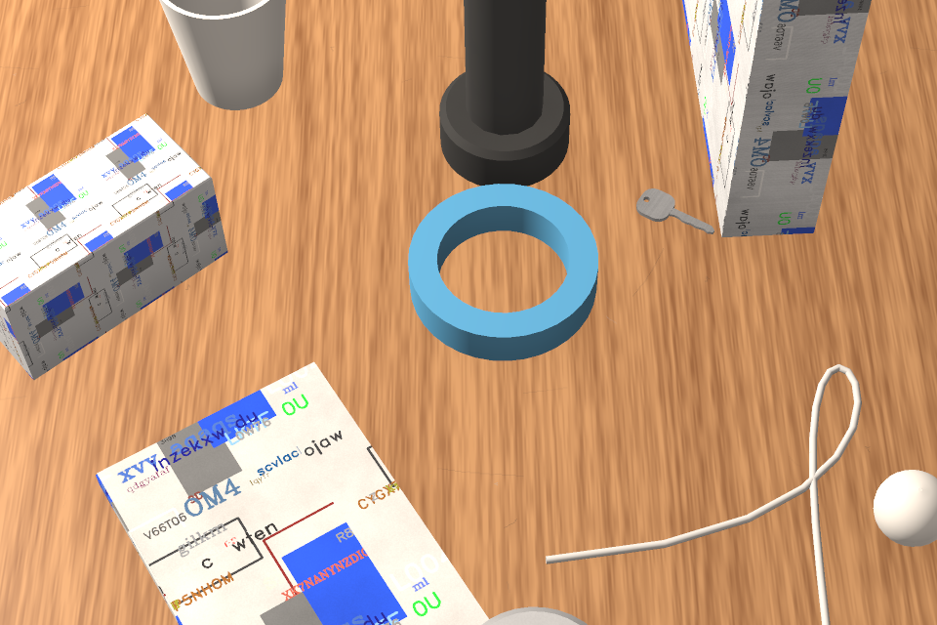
(1) Give the 3D distance separating the box at column 101, row 242 and point column 8, row 564.
Solution: approx. 179 millimetres
(2) Am I right that the box at column 101, row 242 is closer to the camera than point column 854, row 97, or not? Reply YES or NO.
Solution: YES
(3) The ball at column 908, row 508 — depth?
Solution: approx. 878 millimetres
